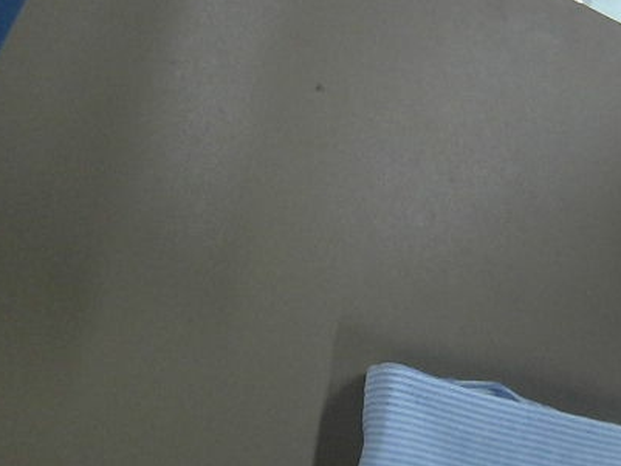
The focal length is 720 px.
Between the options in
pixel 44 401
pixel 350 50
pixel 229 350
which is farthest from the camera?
pixel 350 50

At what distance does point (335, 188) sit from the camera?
11.60 inches

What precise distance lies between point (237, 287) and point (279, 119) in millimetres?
72

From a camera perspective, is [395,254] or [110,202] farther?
[395,254]

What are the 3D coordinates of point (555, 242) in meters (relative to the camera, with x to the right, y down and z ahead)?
(0.113, 0.004, 0.325)

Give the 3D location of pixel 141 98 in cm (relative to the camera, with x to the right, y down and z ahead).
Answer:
(-6.4, -5.1, 27.8)

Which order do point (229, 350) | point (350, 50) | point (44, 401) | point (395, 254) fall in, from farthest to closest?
point (350, 50)
point (395, 254)
point (229, 350)
point (44, 401)

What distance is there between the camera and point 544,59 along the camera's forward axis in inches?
14.01

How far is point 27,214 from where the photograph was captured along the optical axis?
0.252 metres

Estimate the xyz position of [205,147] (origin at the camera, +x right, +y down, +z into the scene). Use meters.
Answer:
(-0.040, -0.033, 0.281)

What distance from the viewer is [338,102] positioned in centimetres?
30.7

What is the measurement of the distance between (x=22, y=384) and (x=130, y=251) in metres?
0.054

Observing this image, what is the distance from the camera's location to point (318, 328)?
275 millimetres

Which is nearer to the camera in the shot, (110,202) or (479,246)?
(110,202)

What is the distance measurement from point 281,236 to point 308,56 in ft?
0.272

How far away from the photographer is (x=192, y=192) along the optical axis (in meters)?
0.274

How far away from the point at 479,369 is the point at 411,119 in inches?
4.41

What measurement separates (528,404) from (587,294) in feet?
0.217

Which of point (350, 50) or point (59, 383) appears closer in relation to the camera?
point (59, 383)

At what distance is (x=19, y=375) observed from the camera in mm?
238

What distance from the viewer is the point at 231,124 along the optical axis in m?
0.287

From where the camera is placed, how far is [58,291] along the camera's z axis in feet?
0.816

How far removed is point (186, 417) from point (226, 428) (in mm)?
14
